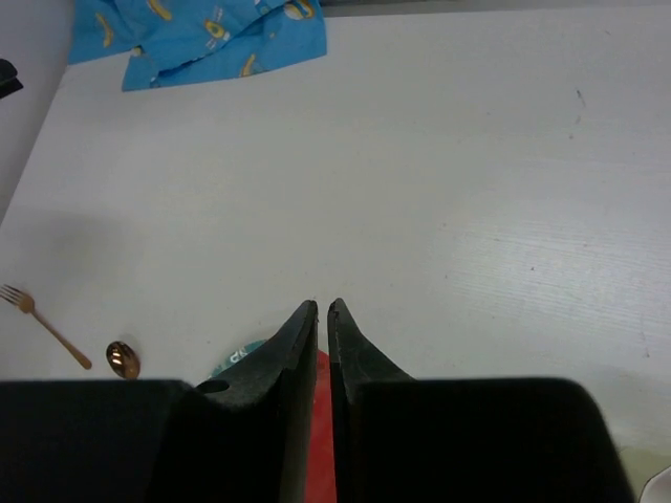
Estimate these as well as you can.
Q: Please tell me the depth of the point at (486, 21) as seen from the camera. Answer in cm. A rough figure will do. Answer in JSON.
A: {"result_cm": 51}
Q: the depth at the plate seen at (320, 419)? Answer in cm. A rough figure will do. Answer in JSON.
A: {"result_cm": 4}
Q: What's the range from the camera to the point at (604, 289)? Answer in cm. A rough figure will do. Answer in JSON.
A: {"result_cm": 40}
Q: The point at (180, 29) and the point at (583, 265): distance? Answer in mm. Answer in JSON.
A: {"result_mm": 661}
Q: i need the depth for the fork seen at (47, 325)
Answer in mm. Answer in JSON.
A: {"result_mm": 595}
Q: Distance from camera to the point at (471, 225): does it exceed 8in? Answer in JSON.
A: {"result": true}
